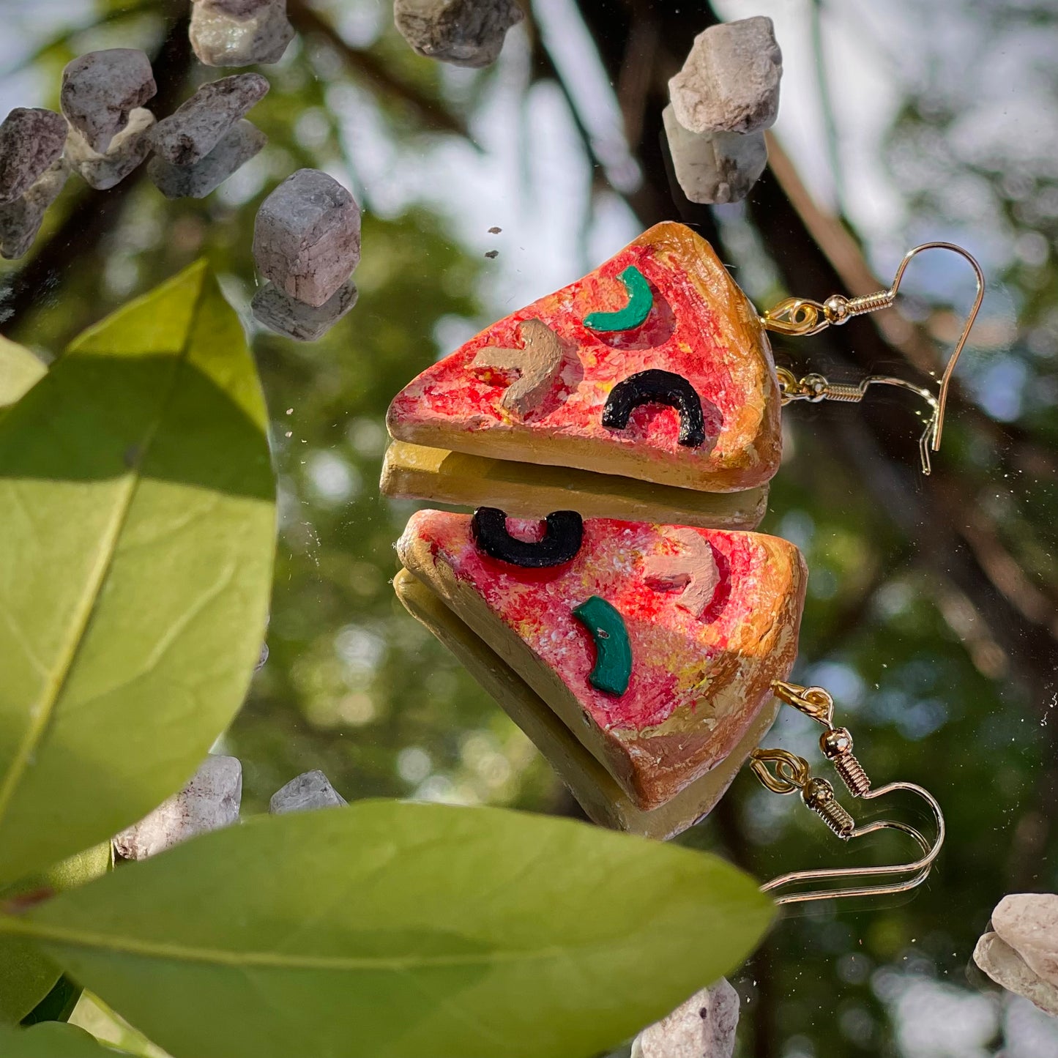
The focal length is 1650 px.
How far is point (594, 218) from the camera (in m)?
0.14
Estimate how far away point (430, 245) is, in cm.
13.8
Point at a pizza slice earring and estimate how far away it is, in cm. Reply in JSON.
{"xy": [632, 396], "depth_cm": 12.6}
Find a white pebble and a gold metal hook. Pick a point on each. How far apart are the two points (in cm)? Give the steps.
White pebble: at (308, 236), depth ≈ 12.8 cm
Gold metal hook: at (843, 312), depth ≈ 13.7 cm
Difference across the image ≈ 4.4 cm
Depth difference = 13.7 − 12.8 = 0.9 cm
Distance = √(difference across the image² + depth difference²) = √(4.4² + 0.9²) = 4.5 cm
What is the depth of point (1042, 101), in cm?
14.1
